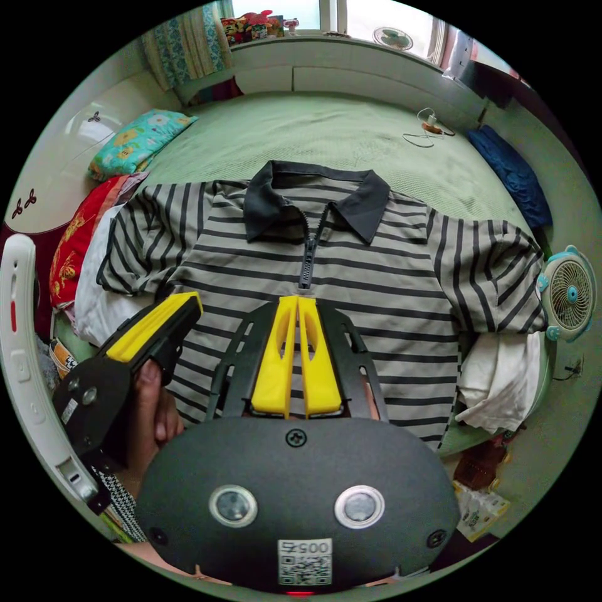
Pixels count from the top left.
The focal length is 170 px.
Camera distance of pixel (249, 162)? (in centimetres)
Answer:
39.5 centimetres
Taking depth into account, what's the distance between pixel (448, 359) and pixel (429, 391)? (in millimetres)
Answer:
71 millimetres
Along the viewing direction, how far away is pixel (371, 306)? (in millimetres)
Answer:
290 millimetres
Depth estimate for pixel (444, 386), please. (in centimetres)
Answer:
24.1 centimetres
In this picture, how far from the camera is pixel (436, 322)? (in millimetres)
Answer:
260 millimetres
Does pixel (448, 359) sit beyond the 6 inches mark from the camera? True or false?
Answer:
true
